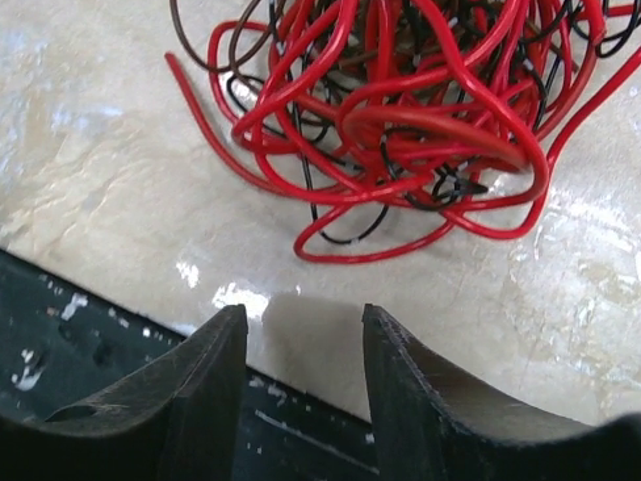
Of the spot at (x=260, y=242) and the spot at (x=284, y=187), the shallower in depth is the spot at (x=284, y=187).
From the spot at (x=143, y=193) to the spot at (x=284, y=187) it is six centimetres.
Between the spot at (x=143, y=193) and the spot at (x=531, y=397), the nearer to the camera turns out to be the spot at (x=531, y=397).
